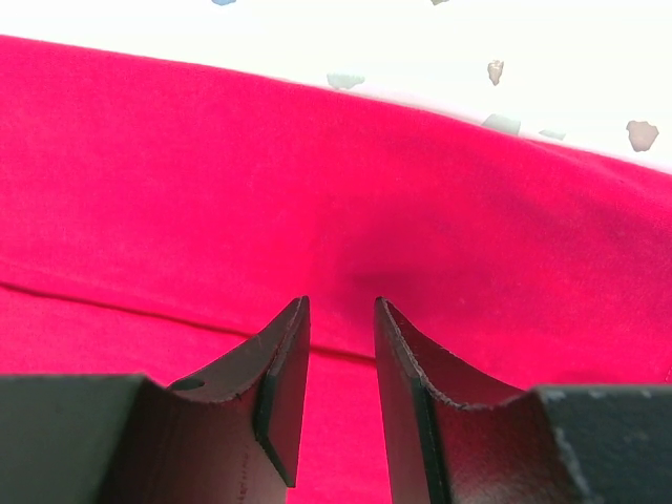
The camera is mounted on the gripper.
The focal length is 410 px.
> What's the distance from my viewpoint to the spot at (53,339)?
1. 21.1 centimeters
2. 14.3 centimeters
1
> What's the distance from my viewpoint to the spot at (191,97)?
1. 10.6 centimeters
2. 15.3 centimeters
2
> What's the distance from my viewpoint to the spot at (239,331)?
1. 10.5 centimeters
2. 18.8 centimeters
2
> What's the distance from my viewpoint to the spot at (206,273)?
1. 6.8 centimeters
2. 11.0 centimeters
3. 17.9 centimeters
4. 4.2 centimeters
3
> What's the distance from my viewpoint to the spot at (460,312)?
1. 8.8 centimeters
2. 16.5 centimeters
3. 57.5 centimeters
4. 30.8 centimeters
2
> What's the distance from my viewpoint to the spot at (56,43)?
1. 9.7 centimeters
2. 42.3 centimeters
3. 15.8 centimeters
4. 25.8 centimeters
3
